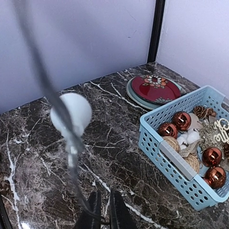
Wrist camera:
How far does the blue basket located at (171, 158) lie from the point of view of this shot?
0.245 metres

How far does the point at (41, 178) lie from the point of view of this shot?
0.273 metres

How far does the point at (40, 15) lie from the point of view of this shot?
0.355 metres

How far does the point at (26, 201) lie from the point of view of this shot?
0.233 metres

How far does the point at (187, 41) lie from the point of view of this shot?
0.577 metres

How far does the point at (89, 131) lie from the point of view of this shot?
0.374 metres

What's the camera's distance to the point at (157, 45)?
0.701 metres

